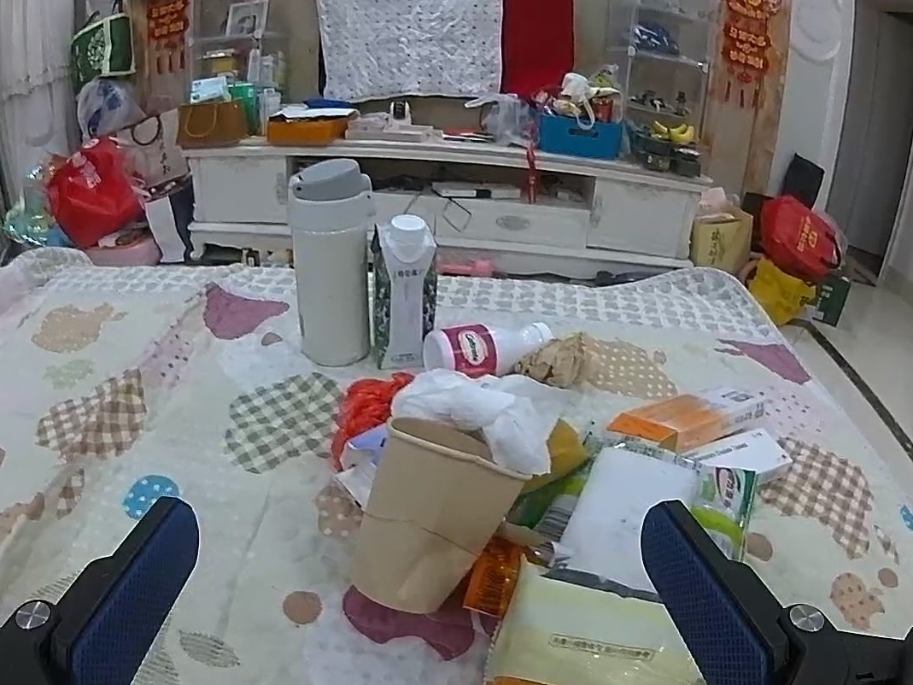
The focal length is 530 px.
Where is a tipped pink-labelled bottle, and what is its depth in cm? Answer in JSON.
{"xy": [484, 347], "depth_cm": 42.7}
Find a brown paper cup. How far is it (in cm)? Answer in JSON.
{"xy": [429, 513], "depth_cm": 23.6}
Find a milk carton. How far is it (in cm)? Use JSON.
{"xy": [407, 291], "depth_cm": 43.4}
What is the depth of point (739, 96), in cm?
168.2
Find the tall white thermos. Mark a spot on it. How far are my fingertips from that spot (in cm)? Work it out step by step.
Where the fingertips would meet: pixel (420, 500), depth ≈ 13.1 cm
Tall white thermos: pixel (330, 266), depth ≈ 42.1 cm
Ahead = object depth − fingertip depth = 42.1 − 13.1 = 29.0 cm
Right of the fingertips ≈ -7.3 cm
Down from the fingertips ≈ -11.3 cm
Total distance = √(ahead² + right² + down²) = √(29.0² + (-7.3)² + (-11.3)²) = 32.0 cm
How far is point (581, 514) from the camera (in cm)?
25.7
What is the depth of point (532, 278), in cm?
188.3
